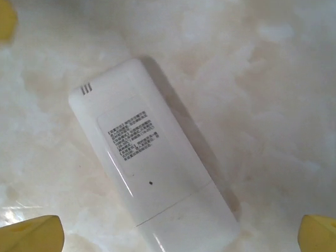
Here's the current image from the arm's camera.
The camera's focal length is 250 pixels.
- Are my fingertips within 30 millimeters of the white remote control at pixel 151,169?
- no
